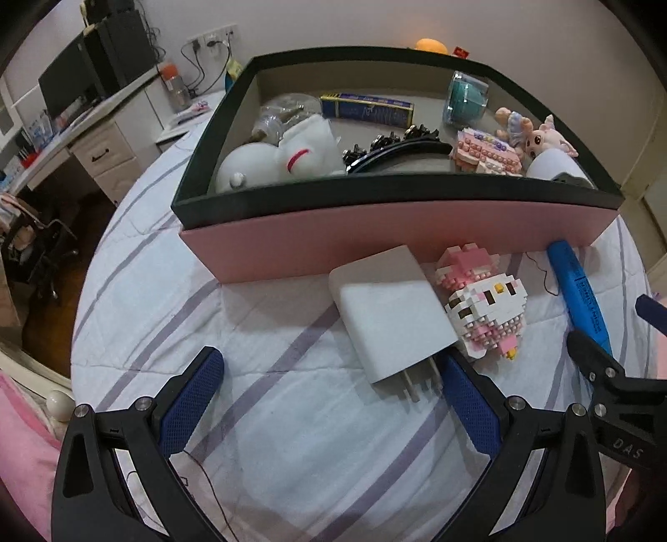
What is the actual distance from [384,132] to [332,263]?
133 millimetres

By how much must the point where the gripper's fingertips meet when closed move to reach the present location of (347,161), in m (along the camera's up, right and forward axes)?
(0.104, 0.013, 0.016)

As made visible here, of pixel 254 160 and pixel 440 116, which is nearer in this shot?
pixel 254 160

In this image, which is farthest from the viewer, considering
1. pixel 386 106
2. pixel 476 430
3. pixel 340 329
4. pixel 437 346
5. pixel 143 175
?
pixel 143 175

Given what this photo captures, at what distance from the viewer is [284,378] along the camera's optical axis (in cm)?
10.1

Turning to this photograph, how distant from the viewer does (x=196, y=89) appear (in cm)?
89.3

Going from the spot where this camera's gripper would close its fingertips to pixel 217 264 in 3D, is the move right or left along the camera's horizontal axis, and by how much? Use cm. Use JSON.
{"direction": "left", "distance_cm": 4.9}

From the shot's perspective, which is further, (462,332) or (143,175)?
(143,175)

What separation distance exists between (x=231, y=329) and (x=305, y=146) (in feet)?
0.288

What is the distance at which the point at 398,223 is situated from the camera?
9.5 centimetres

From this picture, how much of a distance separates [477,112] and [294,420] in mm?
245

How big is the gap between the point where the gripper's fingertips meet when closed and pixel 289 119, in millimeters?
162

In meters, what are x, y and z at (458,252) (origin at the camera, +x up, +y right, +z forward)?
(0.010, 0.060, 0.106)

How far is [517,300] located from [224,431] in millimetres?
140

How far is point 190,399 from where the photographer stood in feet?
0.246

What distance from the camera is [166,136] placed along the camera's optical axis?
78.3 centimetres

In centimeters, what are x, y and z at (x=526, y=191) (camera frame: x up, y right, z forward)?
(3.6, 8.6, 8.1)

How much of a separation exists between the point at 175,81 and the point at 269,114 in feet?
3.671

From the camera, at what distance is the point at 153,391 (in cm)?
9.8

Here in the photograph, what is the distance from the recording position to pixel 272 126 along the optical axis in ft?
0.527

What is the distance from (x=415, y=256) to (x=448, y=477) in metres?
0.104

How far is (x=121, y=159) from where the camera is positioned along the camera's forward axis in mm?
667

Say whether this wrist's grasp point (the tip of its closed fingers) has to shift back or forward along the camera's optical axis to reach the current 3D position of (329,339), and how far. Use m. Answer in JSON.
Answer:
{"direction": "back", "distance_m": 0.021}

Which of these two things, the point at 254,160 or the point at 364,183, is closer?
the point at 364,183

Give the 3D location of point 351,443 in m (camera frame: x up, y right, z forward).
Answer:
(-0.068, 0.010, 0.086)

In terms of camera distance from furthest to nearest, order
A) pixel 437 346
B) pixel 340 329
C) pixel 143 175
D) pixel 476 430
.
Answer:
pixel 143 175 → pixel 340 329 → pixel 437 346 → pixel 476 430

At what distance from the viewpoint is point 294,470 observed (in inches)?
3.22
